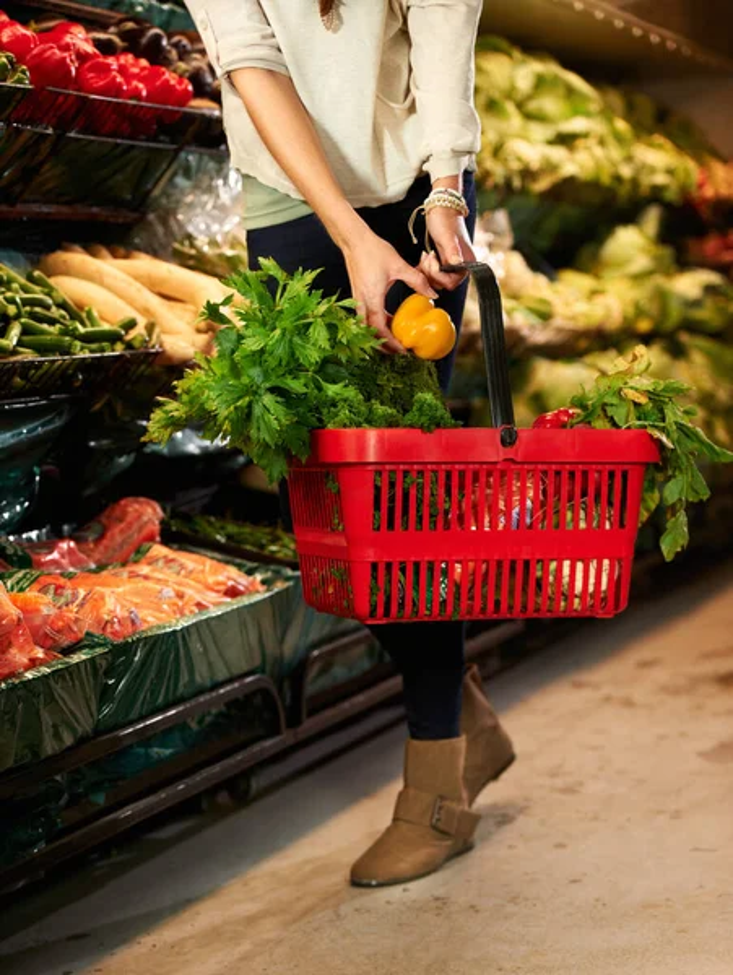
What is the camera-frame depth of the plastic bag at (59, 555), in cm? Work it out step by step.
Opposite edges: (34, 568), (92, 560)
Actual span parallel to the image plane: about 12.5 cm
Apparent span = sqrt((92 - 34)^2 + (568 - 560)^2) = 59 px
Focal length: about 1350 px
Depth = focal length * actual span / apparent span = 1350 * 12.5 / 59 = 286.0 cm
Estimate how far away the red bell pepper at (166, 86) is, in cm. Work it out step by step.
Opposite edges: (144, 85), (191, 86)
Actual span parallel to the image plane: about 9.8 cm
Apparent span = sqrt((191 - 144)^2 + (86 - 85)^2) = 47 px
Depth = focal length * actual span / apparent span = 1350 * 9.8 / 47 = 281.5 cm
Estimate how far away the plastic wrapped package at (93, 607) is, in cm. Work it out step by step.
Opposite edges: (42, 576), (132, 635)
Actual span parallel to the image plane: about 19.6 cm
Apparent span = sqrt((132 - 42)^2 + (635 - 576)^2) = 108 px
Depth = focal length * actual span / apparent span = 1350 * 19.6 / 108 = 245.0 cm
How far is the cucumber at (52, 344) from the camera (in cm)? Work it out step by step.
Opposite edges: (17, 344), (79, 344)
Actual span parallel to the image plane: about 11.7 cm
Apparent span = 79 - 17 = 62 px
Depth = focal length * actual span / apparent span = 1350 * 11.7 / 62 = 254.8 cm
